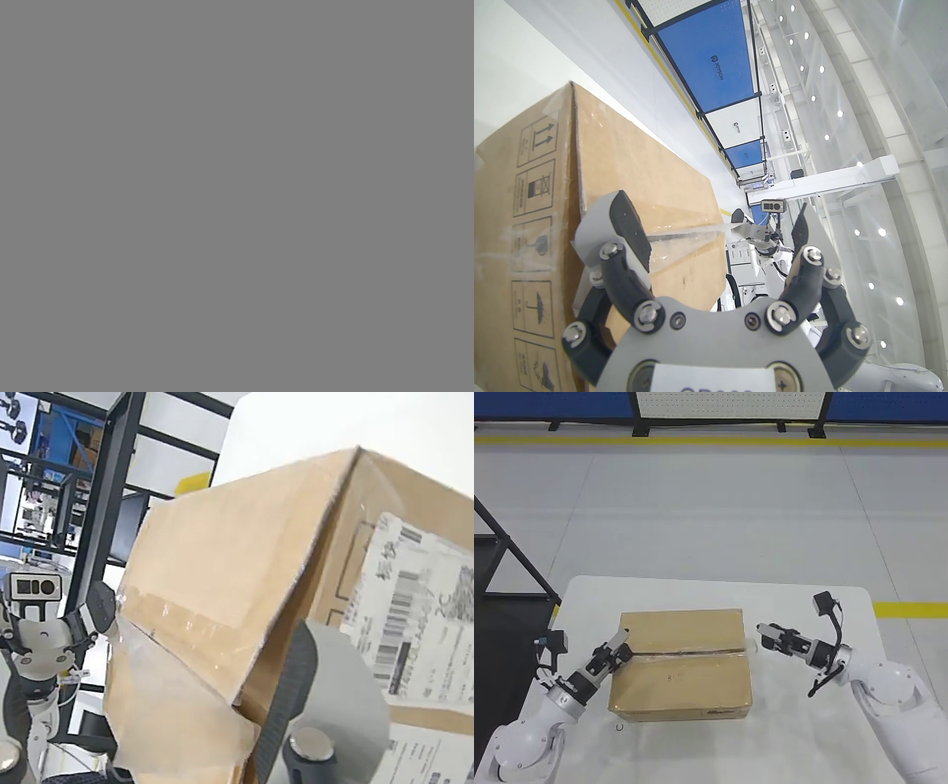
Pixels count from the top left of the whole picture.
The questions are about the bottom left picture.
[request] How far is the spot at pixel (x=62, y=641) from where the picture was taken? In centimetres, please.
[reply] 40.3
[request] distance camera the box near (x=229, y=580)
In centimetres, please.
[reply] 23.5
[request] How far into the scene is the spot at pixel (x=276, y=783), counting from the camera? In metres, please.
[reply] 0.080
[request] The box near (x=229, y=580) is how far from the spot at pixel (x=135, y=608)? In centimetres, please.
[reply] 16.7
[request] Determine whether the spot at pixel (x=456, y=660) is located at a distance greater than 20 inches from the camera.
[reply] No.
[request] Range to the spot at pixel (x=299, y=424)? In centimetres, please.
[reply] 55.2
